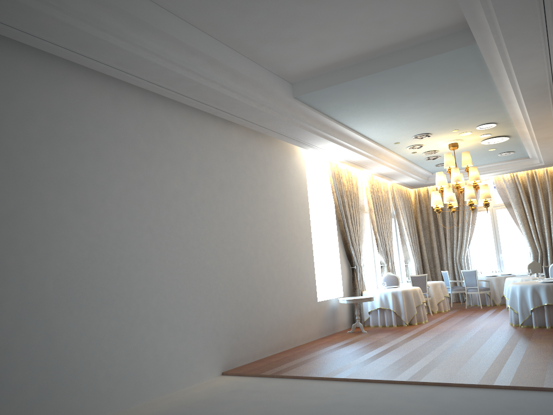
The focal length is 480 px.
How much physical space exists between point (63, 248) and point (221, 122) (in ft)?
12.4

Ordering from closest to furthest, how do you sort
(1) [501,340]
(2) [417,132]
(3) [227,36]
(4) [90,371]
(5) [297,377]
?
(4) [90,371], (3) [227,36], (5) [297,377], (1) [501,340], (2) [417,132]

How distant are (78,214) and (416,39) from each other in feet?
16.7

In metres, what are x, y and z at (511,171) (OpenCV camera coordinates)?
(7.46, -1.16, 15.18)

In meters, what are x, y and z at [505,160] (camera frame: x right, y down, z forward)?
(7.06, -1.44, 14.79)

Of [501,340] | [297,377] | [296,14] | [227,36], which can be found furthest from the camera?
[501,340]

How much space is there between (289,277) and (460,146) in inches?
243

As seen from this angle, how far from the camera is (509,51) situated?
20.6ft

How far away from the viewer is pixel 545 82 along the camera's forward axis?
751 centimetres

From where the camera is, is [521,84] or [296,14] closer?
[296,14]

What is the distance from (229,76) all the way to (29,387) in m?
4.54

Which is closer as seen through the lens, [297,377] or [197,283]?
[297,377]

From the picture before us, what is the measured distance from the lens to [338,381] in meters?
6.35

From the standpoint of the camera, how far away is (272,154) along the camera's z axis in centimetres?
961

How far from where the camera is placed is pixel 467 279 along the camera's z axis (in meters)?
13.9

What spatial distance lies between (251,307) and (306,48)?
4.34 meters

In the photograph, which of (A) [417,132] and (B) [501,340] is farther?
(A) [417,132]

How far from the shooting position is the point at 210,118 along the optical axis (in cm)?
805

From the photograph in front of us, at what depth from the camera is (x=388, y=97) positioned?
8369 mm

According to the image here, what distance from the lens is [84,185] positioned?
5.73 m

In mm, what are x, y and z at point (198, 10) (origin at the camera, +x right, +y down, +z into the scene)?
(-916, -2311, 5623)

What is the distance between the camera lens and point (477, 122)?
408 inches

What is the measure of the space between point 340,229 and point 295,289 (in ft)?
9.13
